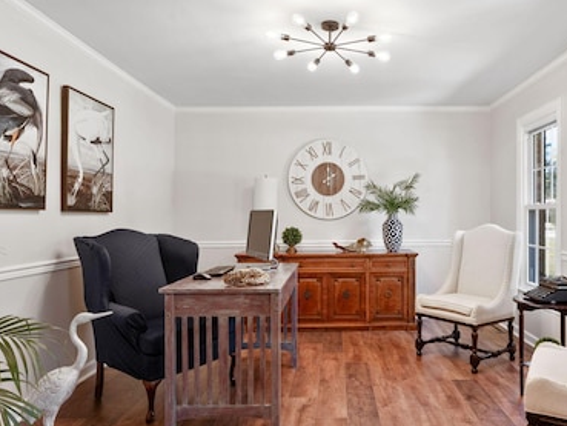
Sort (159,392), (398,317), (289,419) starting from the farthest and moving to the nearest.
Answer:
(398,317) → (159,392) → (289,419)

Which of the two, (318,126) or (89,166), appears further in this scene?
(318,126)

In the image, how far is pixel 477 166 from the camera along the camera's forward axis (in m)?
5.07

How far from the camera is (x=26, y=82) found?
292cm

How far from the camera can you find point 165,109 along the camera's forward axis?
5.15 m

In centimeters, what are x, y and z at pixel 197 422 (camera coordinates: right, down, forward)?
(-47, 117, 275)

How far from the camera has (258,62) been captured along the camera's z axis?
3.85 meters

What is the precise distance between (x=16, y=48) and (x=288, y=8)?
1.54 meters

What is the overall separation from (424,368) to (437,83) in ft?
8.21

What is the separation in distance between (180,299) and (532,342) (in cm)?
306

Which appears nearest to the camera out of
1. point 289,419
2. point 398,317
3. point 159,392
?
point 289,419

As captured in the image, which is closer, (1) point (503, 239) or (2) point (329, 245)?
(1) point (503, 239)

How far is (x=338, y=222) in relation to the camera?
204 inches

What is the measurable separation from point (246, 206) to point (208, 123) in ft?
3.29

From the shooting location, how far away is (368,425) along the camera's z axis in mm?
2536

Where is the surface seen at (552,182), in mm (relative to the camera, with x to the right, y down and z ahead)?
(2289, -262, 3804)

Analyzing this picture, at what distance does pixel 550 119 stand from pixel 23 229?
3861 millimetres

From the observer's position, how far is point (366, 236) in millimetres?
5157

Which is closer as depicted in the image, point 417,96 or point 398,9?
point 398,9

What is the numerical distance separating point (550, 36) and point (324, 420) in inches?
113

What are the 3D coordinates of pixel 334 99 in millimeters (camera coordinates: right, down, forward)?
(540, -1173, 4901)

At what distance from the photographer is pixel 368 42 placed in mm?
3300

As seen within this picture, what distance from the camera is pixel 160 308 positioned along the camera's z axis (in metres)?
3.39
